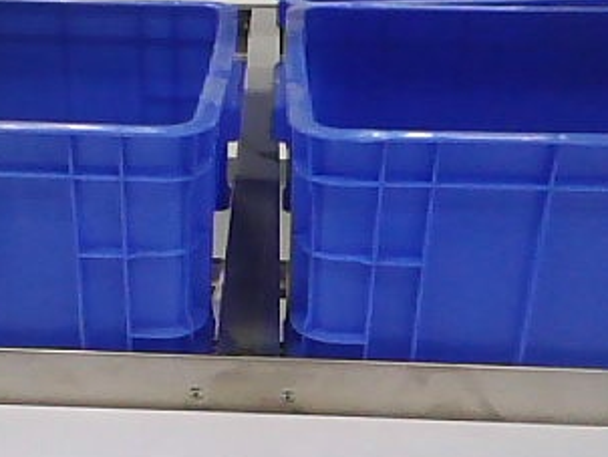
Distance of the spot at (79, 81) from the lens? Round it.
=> 33 inches.
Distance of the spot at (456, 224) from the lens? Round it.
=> 22 inches.
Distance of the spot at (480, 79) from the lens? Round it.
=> 33 inches.
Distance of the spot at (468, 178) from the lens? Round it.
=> 22 inches.
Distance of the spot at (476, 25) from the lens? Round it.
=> 33 inches.
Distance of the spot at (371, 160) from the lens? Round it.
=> 22 inches.
